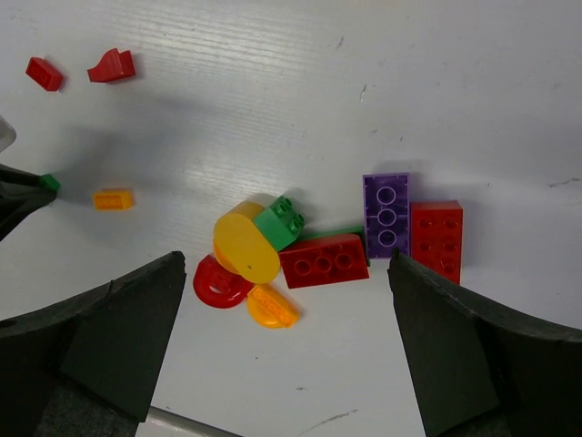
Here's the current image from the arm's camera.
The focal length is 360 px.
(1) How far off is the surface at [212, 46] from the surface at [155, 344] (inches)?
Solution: about 8.8 in
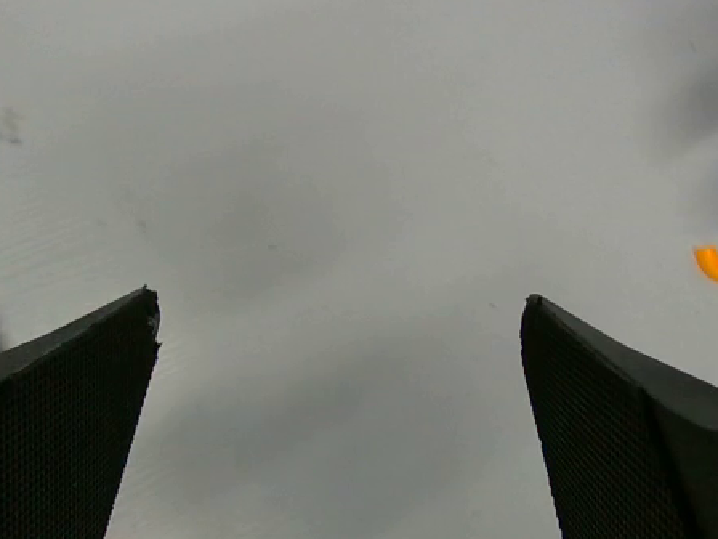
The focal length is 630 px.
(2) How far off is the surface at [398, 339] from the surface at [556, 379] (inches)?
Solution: about 12.4 in
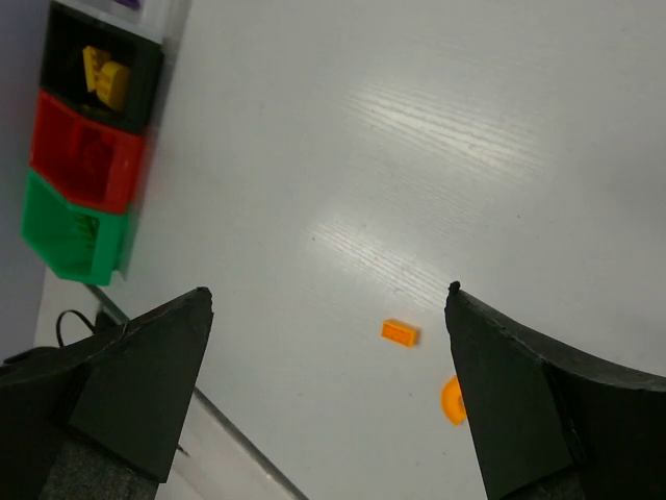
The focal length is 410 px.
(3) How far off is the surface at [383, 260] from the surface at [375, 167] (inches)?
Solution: about 3.6 in
